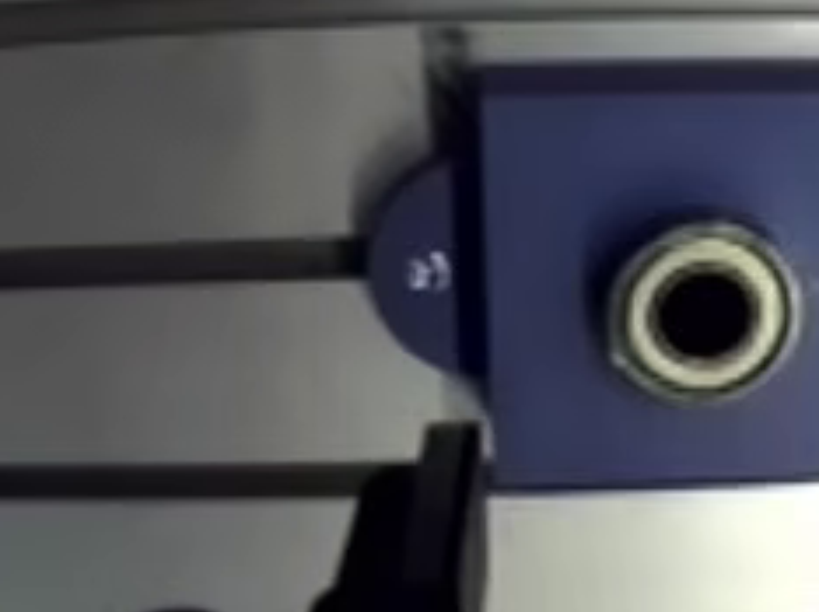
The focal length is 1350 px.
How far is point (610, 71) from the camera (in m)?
0.234
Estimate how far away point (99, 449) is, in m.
0.272
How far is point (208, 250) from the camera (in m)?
0.264
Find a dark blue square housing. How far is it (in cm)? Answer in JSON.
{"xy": [631, 148], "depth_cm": 22.7}
